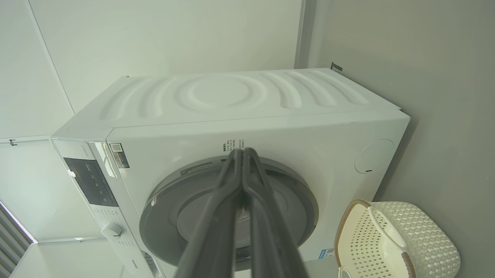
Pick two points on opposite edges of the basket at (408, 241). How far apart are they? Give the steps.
Physical size ≈ 28.1 cm
Endpoints: (335, 241), (450, 241)
Apparent size = 450 - 335 = 115 px
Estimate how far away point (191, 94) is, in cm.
55.9
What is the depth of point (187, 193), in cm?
46.3
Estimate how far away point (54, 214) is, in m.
1.27
